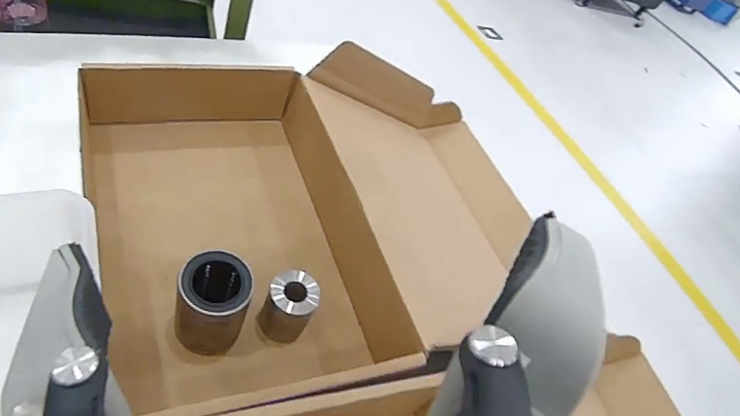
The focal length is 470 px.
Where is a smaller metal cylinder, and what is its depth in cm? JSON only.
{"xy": [292, 300], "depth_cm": 36.8}
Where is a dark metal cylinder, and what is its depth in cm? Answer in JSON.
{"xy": [214, 285], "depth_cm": 34.1}
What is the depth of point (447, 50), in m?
2.089
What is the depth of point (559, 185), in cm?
167.1
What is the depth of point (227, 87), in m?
0.481
